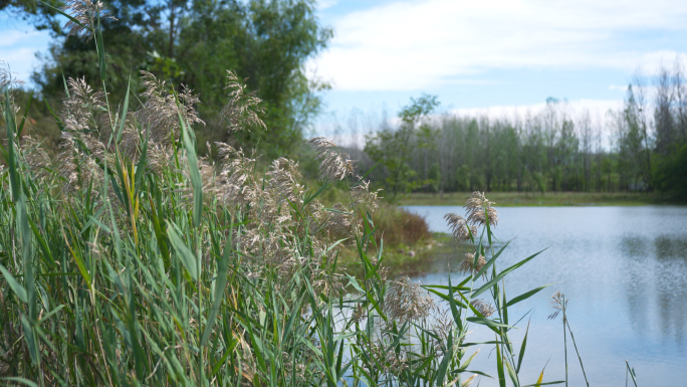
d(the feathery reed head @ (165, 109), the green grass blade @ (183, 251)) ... 67 cm.
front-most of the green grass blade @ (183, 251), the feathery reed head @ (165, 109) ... The green grass blade.
